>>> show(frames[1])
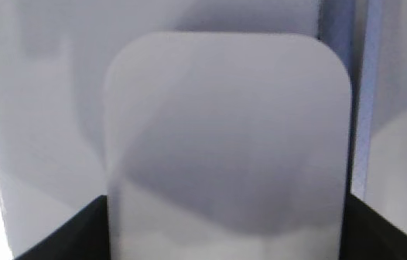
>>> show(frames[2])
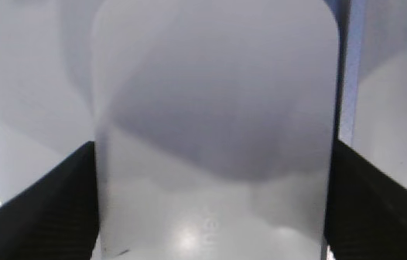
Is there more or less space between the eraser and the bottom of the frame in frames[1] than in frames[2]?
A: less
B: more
A
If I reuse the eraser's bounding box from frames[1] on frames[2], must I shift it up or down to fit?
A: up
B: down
A
